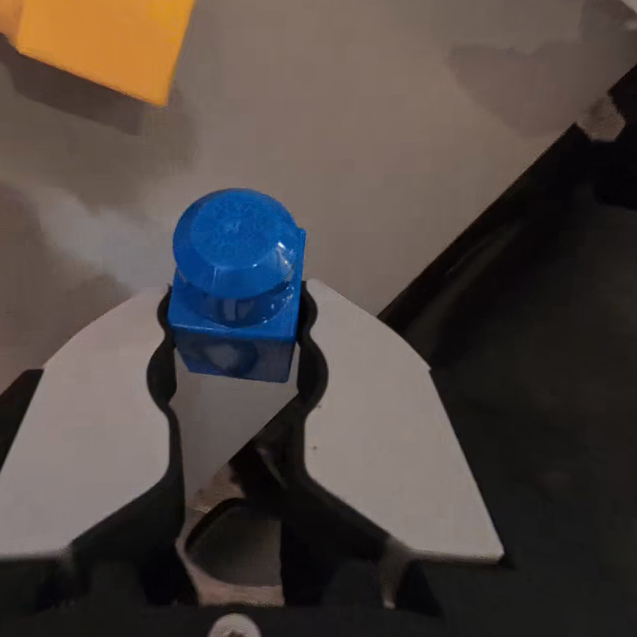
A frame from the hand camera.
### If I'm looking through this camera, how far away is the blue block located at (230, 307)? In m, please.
Roughly 0.099 m.

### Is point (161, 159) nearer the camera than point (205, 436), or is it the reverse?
Closer: point (161, 159)

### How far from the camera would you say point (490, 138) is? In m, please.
Approximately 0.274 m.

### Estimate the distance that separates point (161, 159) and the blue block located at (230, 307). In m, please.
Approximately 0.093 m.

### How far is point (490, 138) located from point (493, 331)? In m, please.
Around 0.168 m, point to point.

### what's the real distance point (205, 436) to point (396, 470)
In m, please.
Approximately 0.210 m.

